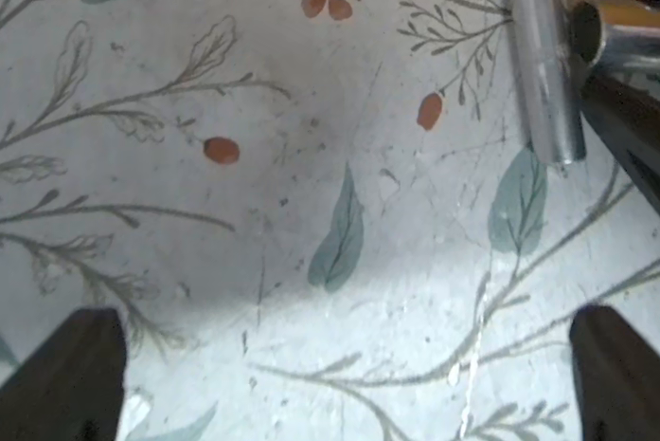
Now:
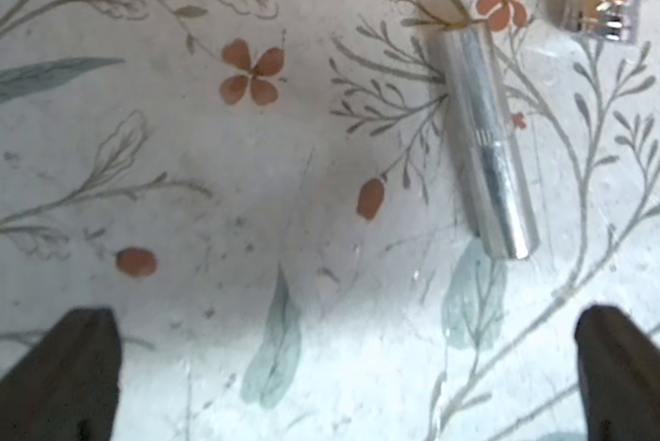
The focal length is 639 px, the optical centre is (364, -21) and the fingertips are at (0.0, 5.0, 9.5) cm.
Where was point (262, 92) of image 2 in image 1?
[339, 8]
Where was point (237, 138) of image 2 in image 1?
[315, 48]
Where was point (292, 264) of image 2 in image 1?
[358, 164]
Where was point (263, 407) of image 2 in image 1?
[327, 291]
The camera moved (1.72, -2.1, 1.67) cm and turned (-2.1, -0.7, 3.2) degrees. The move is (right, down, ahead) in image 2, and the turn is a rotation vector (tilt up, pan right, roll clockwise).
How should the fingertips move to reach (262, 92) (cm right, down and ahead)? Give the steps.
Match in image 1: (339, 8)
Lens distortion: small
Corrected for the turn = (339, 8) rotated by (2.1, 0.7, -3.2) degrees = (348, -14)
Parallax in y = -14 − 92 = -106 px
Pixels from centre = -14 − (-21) = 7 px
Depth = (focal length × move down − pixels from centre × move ahead) ÷ parallax = (639 × (-2.1) − 7 × 1.67) ÷ (-106) = (-1341.9 − 11.69) ÷ (-106) = -1353.59 ÷ (-106) = 12.8 cm
Right of the camera = (x − centre x) × depth ÷ focal length = (262 − 364) × 12.8 ÷ 639 = -2.0 cm
Down from the camera = (y − centre y) × depth ÷ focal length = (92 − (-21)) × 12.8 ÷ 639 = 2.3 cm
Offset = (right, down, depth) − fingertips = (-2.0, 2.3, 12.8) − (0.0, 5.0, 9.5) = (-2.0, -2.7, 3.3) cm
Between the fingers? no
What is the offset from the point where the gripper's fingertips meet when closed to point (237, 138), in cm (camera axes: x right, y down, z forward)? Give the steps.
Match in image 1: (315, 48)
Lens distortion: small
Corrected for the turn = (315, 48) rotated by (2.1, 0.7, -3.2) degrees = (326, 27)
Parallax in y = 27 − 138 = -111 px
Pixels from centre = 27 − (-21) = 48 px
Depth = (focal length × move down − pixels from centre × move ahead) ÷ parallax = (639 × (-2.1) − 48 × 1.67) ÷ (-111) = (-1341.9 − 80.16) ÷ (-111) = -1422.06 ÷ (-111) = 12.8 cm
Right of the camera ≈ -2.5 cm
Down from the camera ≈ 3.0 cm
Offset = (right, down, depth) − fingertips = (-2.5, 3.0, 12.8) − (0.0, 5.0, 9.5) = (-2.5, -2.0, 3.3) cm
Between the fingers? no
